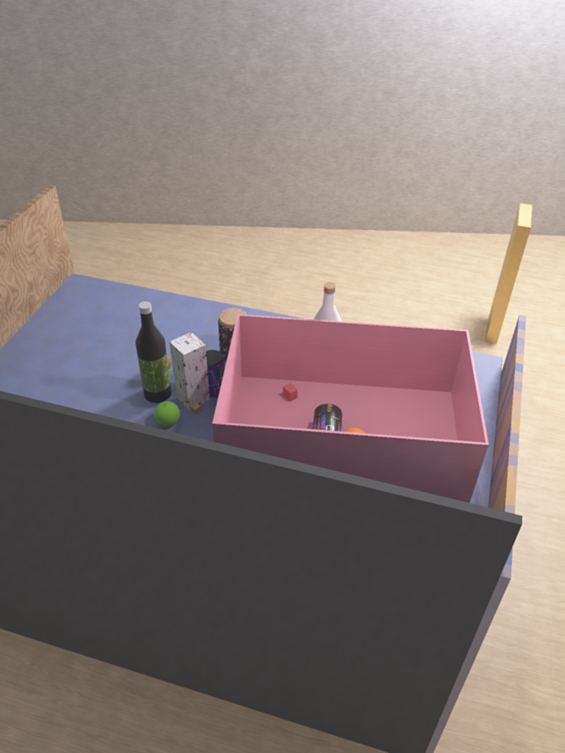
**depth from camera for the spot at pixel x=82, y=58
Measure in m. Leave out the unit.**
3.59

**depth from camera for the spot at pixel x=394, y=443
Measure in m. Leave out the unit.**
1.49

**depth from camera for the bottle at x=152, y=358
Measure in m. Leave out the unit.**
1.76

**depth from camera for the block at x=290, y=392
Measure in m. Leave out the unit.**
1.85

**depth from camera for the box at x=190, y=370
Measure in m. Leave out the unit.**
1.76

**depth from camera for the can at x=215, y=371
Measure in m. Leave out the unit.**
1.81

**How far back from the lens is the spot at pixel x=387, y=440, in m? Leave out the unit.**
1.49

